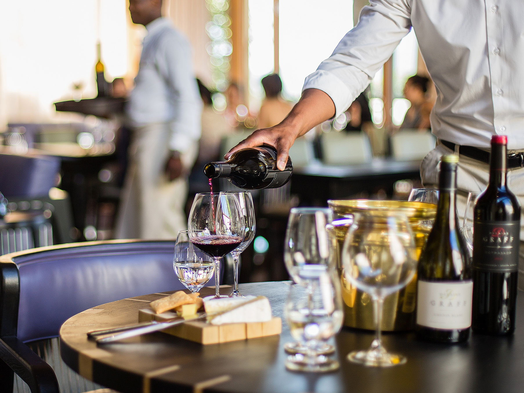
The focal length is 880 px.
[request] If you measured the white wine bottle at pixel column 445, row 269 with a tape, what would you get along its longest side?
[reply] roughly 28 cm
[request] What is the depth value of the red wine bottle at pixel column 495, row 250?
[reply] roughly 137 cm
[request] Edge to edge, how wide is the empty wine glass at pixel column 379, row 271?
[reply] roughly 10 cm
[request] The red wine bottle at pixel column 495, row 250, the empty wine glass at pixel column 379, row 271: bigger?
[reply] the red wine bottle
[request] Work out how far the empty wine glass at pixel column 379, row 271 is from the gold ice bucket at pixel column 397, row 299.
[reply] roughly 18 cm
